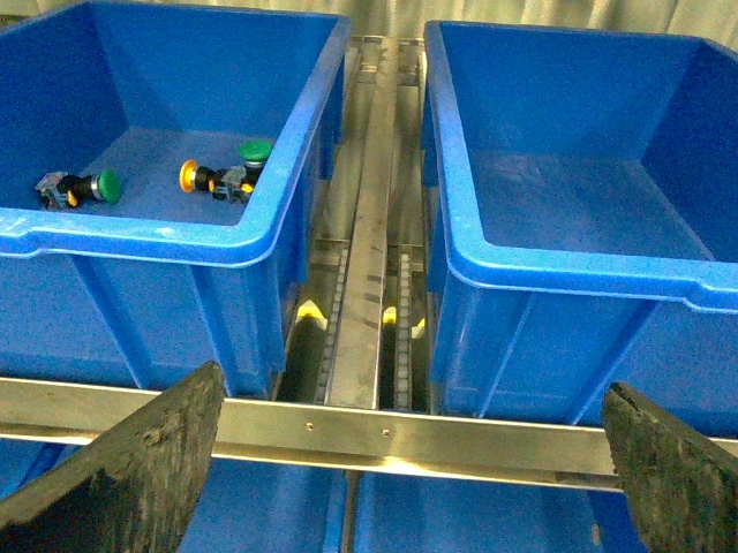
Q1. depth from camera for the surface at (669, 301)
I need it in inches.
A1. Approximately 9.5 inches.

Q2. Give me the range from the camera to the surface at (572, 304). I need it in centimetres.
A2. About 25.0 centimetres from the camera.

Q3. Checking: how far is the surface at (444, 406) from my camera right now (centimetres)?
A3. 34.3 centimetres or so.

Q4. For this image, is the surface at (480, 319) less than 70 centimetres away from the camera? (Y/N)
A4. Y

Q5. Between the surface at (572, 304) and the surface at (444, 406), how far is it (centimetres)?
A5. approx 13.5 centimetres

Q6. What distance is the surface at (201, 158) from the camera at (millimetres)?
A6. The surface at (201, 158) sits about 622 millimetres away.

